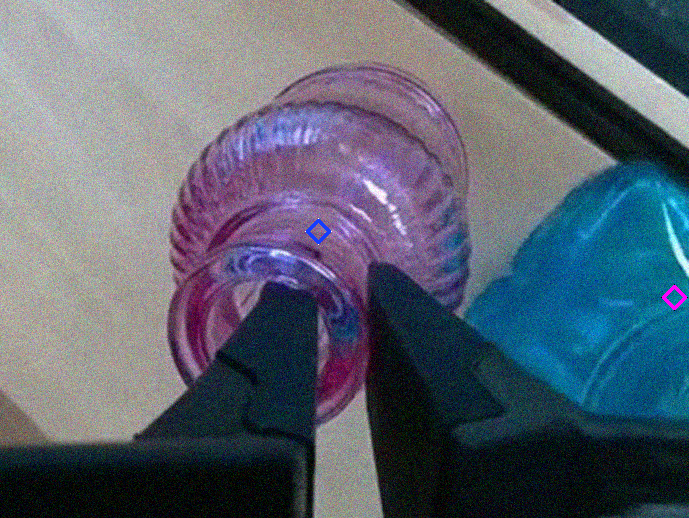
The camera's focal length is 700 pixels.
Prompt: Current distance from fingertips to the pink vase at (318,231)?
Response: about 0.011 meters

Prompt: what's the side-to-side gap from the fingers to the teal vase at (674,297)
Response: 0.058 meters to the right

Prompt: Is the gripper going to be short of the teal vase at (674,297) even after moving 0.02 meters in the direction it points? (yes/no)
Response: no

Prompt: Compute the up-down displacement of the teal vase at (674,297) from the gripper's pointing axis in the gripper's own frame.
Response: 0.004 meters down

